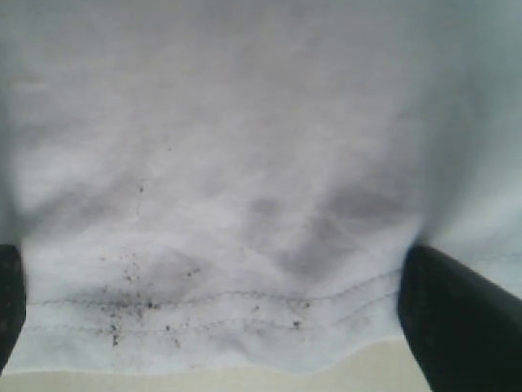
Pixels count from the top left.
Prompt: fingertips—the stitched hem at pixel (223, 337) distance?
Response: 1.4 cm

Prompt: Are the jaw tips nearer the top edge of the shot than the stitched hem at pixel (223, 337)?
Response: yes

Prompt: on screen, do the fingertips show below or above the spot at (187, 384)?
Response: above

